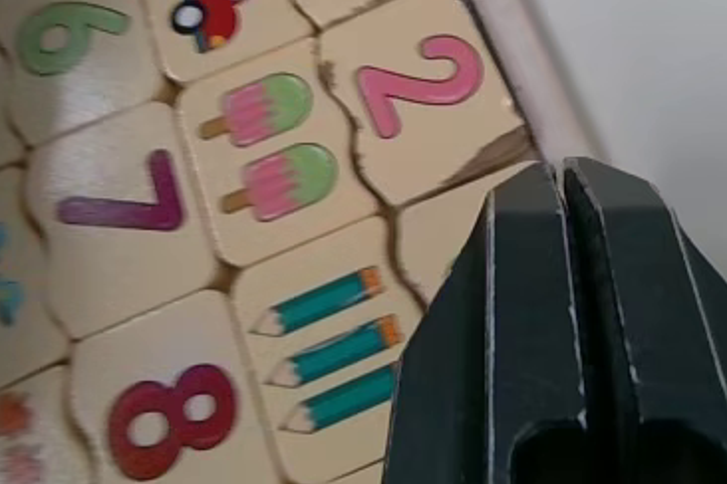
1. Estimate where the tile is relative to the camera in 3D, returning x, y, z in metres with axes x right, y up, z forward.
(-0.063, -0.011, 0.131)
